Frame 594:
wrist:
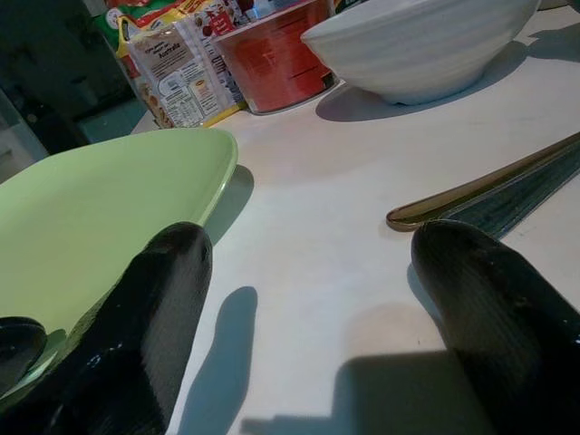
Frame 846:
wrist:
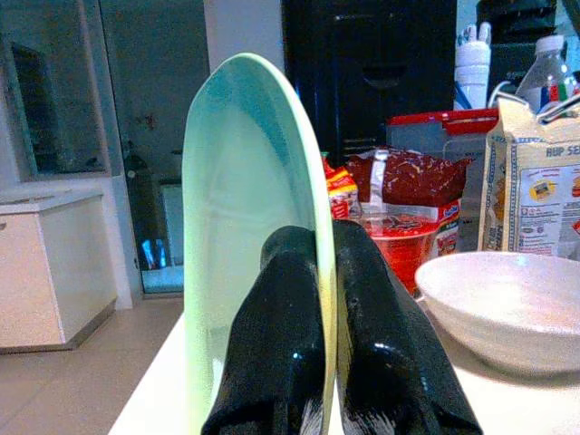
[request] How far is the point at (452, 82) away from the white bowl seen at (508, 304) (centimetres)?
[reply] Approximately 42.5 cm.
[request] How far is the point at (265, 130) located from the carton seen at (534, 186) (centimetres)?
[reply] Approximately 38.0 cm.
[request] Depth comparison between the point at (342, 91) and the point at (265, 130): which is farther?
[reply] The point at (342, 91).
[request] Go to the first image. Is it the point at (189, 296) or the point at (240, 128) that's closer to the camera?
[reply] The point at (189, 296).
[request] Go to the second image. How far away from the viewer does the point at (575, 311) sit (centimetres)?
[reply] Approximately 30.4 cm.
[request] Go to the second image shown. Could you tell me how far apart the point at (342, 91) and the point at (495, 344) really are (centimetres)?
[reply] Approximately 48.7 cm.
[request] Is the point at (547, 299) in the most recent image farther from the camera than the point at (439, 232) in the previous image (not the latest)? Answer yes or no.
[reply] Yes.
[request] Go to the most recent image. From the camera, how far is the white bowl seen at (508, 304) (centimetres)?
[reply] Approximately 33.7 cm.
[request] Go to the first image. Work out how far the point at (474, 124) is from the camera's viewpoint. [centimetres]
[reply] Approximately 18.9 cm.
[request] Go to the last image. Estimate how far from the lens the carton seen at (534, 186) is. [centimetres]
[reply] Approximately 39.9 cm.
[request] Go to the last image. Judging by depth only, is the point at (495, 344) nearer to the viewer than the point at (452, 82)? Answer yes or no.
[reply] Yes.
